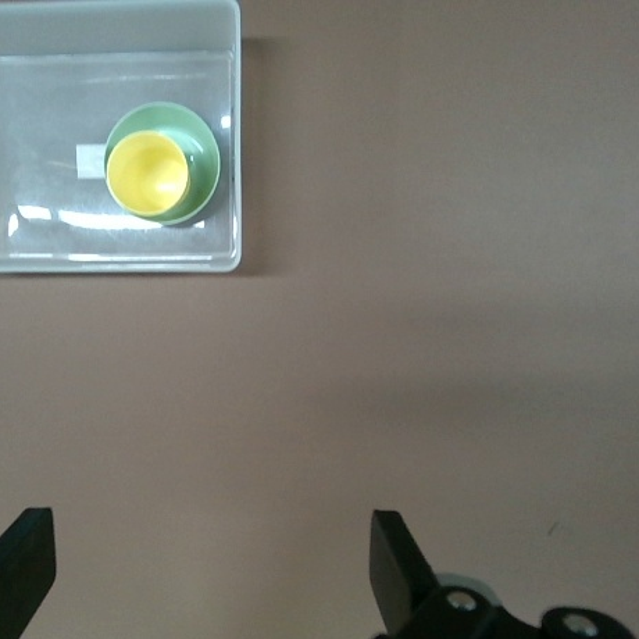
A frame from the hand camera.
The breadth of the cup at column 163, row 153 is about 116 millimetres.
